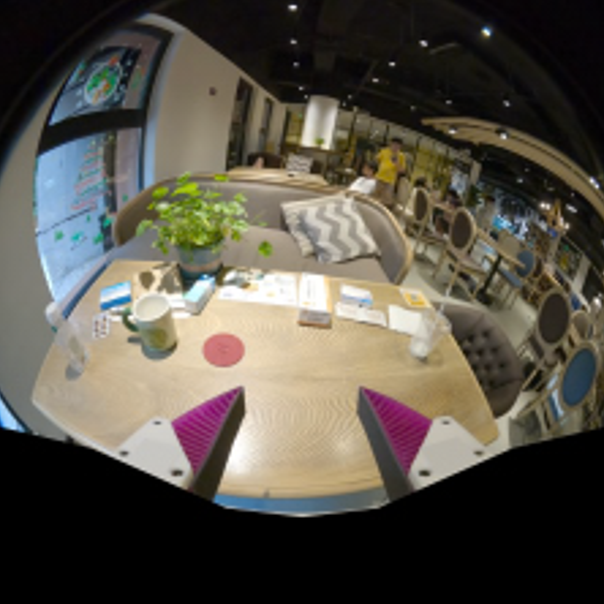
Prompt: Need depth of the small cup at pixel (x=153, y=330) from the camera. Tell me briefly.
Response: 0.38 meters, roughly.

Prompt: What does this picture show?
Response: A wide fisheye view of a café-like room, with two gripper fingers in front of a wooden table holding a potted plant, a mug, a red coaster and various papers and small items.

Prompt: Distance of the white cup at pixel (x=423, y=333) from the lens? Tell me briefly.
Response: 0.52 meters or so.

Prompt: Range to the spot at pixel (x=276, y=276)? Tell me briefly.
Response: The depth is 0.72 meters.

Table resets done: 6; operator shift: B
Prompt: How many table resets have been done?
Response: 6 table resets

Prompt: I want to know how far the long wooden table at pixel (x=297, y=379) is from the camera. Tell me briefly.
Response: Roughly 0.45 meters.

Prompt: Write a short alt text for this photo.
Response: A gripper faces a cluttered wooden table in a room with a sofa and chairs.

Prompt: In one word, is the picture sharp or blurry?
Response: Blurry

